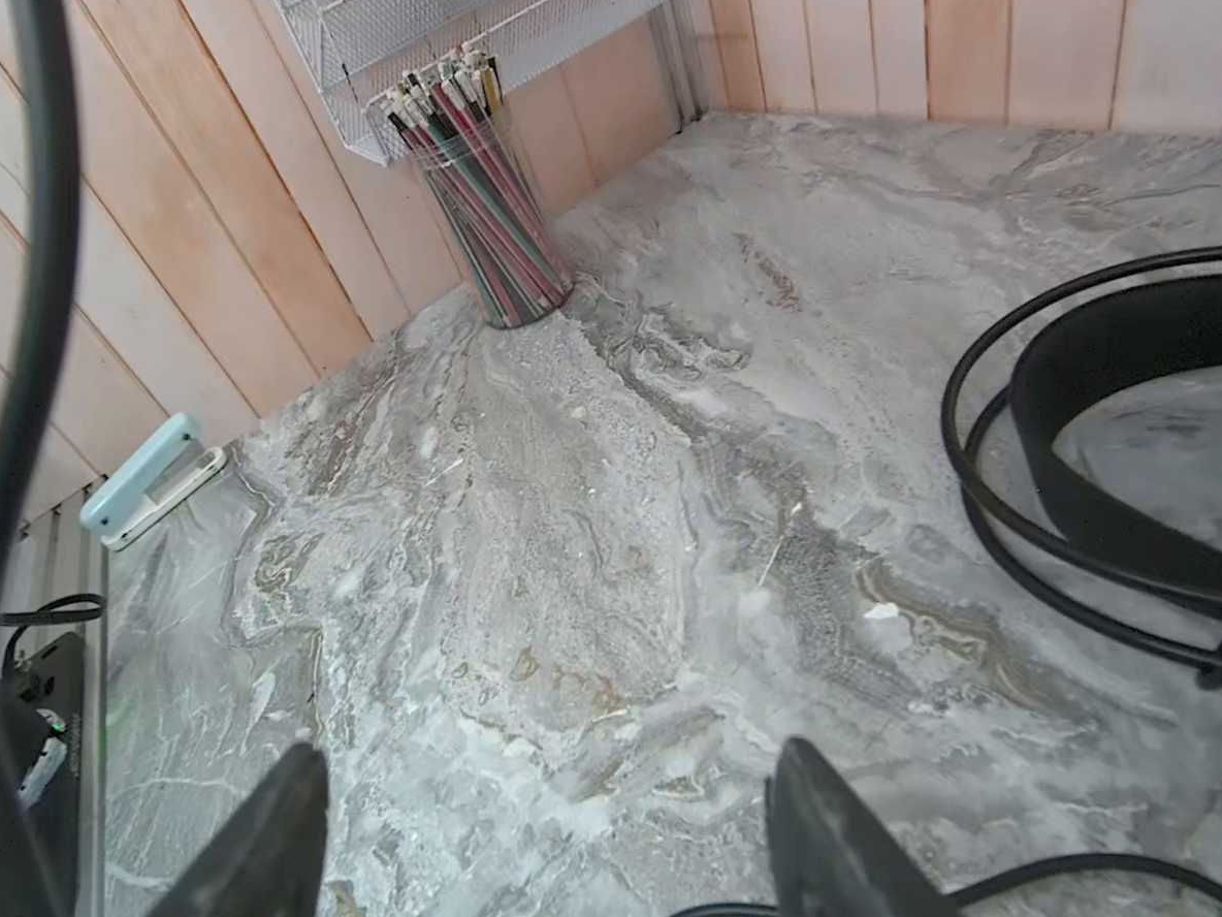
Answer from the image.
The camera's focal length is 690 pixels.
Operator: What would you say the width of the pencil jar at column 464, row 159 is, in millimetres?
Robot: 69 millimetres.
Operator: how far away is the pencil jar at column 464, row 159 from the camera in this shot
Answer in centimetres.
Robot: 49.4 centimetres.
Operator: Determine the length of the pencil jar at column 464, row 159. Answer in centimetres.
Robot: 16.5 centimetres.
